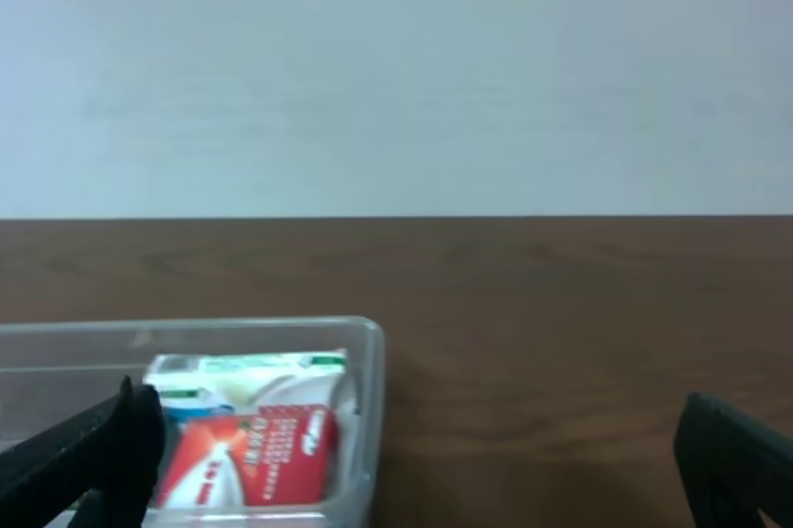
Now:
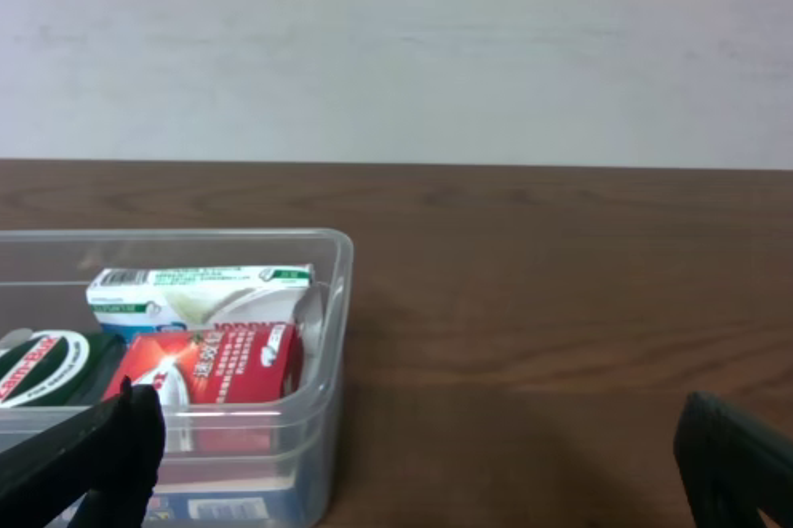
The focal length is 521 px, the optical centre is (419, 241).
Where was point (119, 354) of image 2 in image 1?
[176, 441]
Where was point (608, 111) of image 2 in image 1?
[620, 163]
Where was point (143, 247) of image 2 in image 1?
[191, 333]
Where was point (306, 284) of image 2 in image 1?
[341, 369]
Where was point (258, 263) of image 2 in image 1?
[296, 349]
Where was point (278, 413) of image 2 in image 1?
[323, 515]
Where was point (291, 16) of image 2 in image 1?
[316, 85]
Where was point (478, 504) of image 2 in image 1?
out of view
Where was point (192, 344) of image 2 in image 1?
[241, 431]
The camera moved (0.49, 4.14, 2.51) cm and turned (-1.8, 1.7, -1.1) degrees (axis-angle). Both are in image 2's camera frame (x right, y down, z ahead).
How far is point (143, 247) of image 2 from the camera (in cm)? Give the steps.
In image 1: (191, 333)
Lens distortion: small
With the camera's turn undone = (191, 333) rotated by (1.8, -1.7, 1.1) degrees = (172, 313)
Shift in y = 313 - 247 = 66 px
Pixels from centre = 313 - 241 = 72 px
Depth = (focal length * move down - pixels from centre * move ahead) / shift = (521 * 4.14 - 72 * 2.51) / 66 = (2156.94 - 180.72) / 66 = 1976.22 / 66 = 29.9 cm
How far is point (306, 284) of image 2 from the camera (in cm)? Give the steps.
In image 1: (341, 369)
Lens distortion: small
With the camera's turn undone = (341, 369) rotated by (1.8, -1.7, 1.1) degrees = (323, 351)
Shift in y = 351 - 284 = 67 px
Pixels from centre = 351 - 241 = 110 px
Depth = (focal length * move down - pixels from centre * move ahead) / shift = (521 * 4.14 - 110 * 2.51) / 67 = (2156.94 - 276.1) / 67 = 1880.84 / 67 = 28.1 cm
